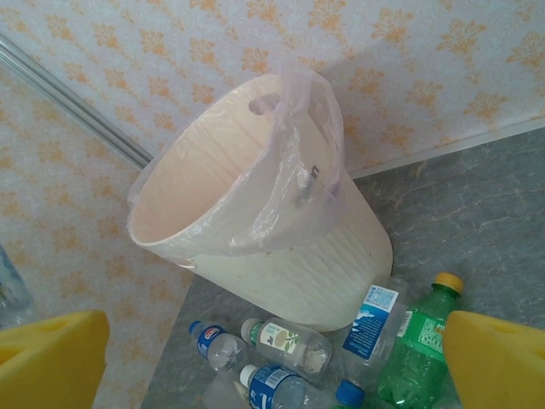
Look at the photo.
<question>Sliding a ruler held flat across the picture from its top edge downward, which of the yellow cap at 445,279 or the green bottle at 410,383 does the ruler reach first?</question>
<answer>the yellow cap</answer>
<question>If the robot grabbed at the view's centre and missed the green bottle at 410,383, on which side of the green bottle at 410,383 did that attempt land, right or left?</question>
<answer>left</answer>
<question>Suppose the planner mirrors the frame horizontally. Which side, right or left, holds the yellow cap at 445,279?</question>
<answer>left</answer>
